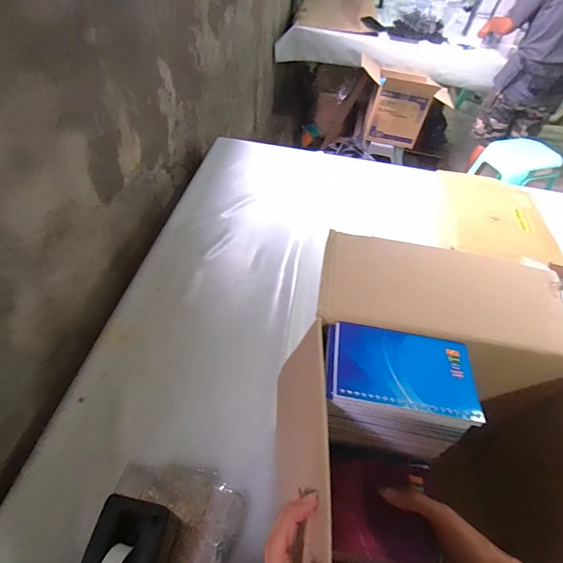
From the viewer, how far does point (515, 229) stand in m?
0.83

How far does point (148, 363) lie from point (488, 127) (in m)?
2.10

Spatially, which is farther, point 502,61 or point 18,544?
point 502,61

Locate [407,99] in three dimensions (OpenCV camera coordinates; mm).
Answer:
(632, -913, 1771)

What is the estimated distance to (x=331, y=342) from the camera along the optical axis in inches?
13.67

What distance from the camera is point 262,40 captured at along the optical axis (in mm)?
1685

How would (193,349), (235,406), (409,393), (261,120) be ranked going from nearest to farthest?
1. (409,393)
2. (235,406)
3. (193,349)
4. (261,120)

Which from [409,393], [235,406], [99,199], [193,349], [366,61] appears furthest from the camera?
[366,61]

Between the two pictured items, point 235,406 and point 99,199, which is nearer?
point 235,406

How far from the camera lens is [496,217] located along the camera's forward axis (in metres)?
0.85

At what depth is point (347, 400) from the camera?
30.8 centimetres

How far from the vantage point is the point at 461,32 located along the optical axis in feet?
6.76

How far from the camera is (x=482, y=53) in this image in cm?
187.0

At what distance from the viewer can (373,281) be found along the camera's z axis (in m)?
0.41

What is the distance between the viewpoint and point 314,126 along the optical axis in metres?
2.38

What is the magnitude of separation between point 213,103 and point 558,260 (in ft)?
3.71

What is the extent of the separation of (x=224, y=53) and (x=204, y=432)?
124.6cm

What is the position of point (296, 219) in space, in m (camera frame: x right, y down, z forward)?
(0.037, -0.157, 0.897)

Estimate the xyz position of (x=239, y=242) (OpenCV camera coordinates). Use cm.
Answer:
(-9.7, -8.9, 81.1)

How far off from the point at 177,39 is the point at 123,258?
602mm

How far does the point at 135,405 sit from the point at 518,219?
0.91 metres

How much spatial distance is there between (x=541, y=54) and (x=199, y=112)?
158.6 centimetres

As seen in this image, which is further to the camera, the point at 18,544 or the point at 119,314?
the point at 119,314
